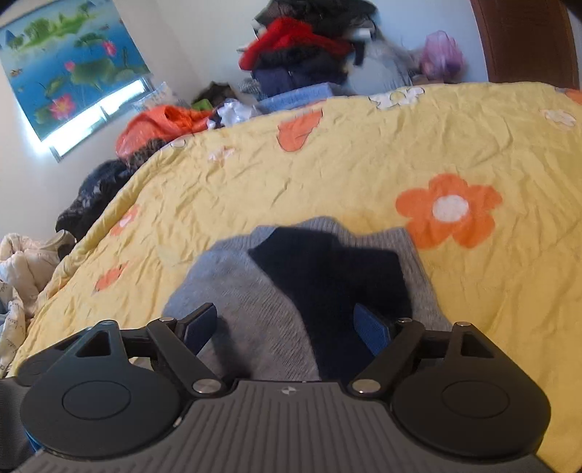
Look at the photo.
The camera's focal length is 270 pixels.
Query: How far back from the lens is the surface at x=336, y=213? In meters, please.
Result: ~0.254 m
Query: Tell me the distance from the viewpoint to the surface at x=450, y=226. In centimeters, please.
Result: ~18.1 cm
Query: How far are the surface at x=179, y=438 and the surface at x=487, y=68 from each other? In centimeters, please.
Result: ~232.7 cm
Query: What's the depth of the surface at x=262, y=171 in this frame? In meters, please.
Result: ~0.380 m
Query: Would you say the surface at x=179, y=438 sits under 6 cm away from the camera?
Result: yes
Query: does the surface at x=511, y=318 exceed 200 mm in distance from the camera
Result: no
